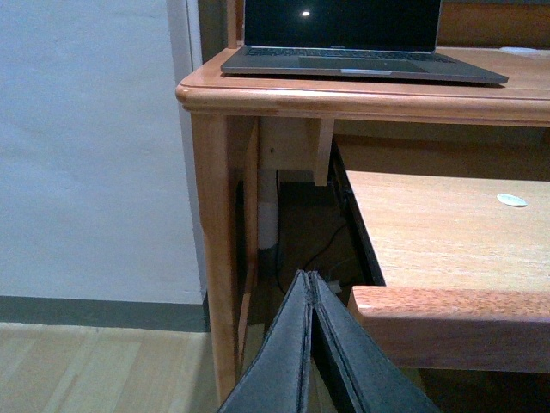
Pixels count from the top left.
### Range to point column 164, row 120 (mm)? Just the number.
639

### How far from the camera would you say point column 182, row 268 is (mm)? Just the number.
829

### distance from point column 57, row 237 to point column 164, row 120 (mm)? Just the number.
402

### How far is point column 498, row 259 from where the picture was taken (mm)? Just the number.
240

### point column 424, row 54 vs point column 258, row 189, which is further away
point column 258, row 189

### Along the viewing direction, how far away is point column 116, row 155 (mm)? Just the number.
675

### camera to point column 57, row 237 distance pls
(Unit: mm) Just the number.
784

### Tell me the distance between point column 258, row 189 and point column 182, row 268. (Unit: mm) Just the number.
286

